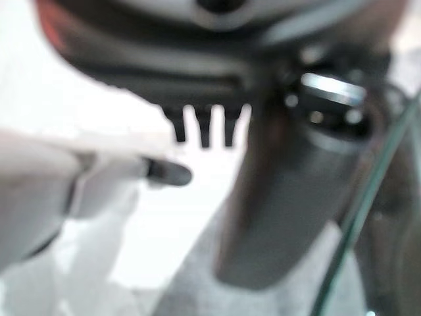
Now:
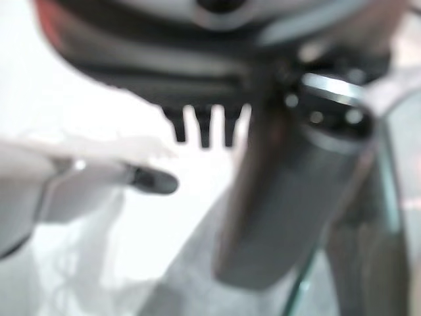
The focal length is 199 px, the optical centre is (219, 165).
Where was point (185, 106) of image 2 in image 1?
on the gripper
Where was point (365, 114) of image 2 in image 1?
on the gripper
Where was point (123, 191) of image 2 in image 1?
[135, 188]
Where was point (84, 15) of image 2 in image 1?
on the gripper
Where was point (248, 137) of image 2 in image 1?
on the gripper
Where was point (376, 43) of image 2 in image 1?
on the gripper
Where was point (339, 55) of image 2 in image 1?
on the gripper
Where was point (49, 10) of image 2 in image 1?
on the gripper
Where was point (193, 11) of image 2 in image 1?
on the gripper
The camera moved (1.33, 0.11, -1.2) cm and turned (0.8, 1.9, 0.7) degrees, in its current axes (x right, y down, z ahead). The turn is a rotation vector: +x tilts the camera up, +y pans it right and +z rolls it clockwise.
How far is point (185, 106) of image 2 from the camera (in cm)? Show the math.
Match in image 1: it moves with the camera, so can't triangulate
Depth: about 8.3 cm
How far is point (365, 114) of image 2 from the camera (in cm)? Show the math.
Match in image 1: it moves with the camera, so can't triangulate
Depth: about 4.8 cm
